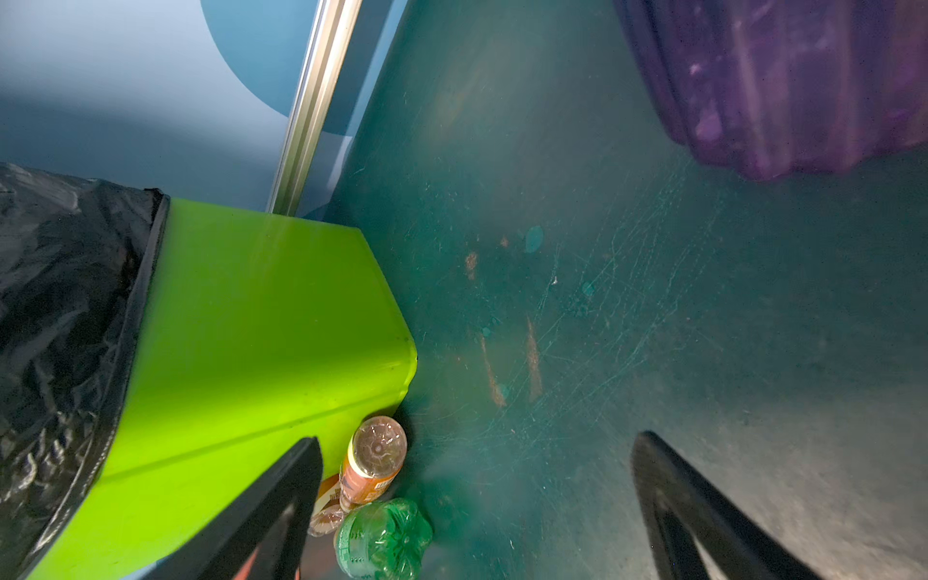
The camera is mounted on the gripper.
the orange-labelled bottle at [373, 462] side-to-side offset from the jaws (cm; positive means right) = -8.6
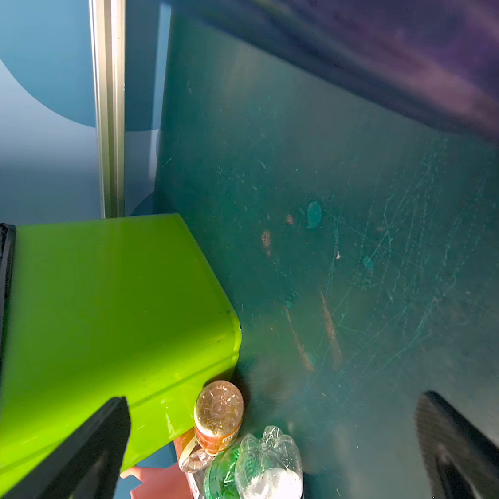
the bin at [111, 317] side-to-side offset from the jaws (cm; positive means right) = -15.0
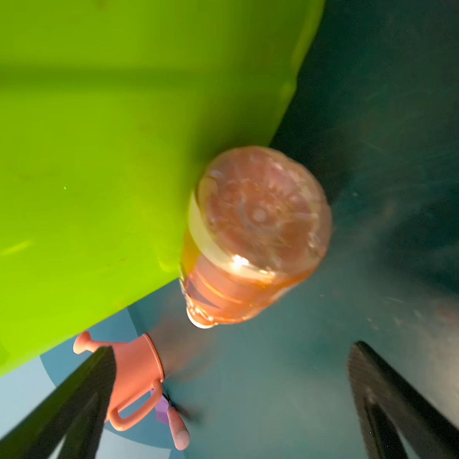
the bottle at [256, 238] side-to-side offset from the jaws (cm; count right as positive) = 1.4
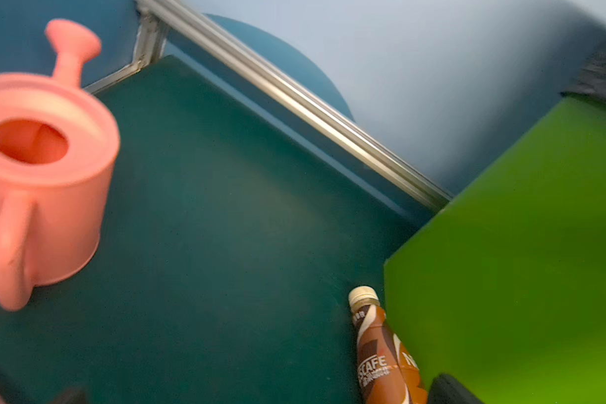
the brown bottle at [383, 372] side-to-side offset from the jaws (cm; positive means right) = 12.2
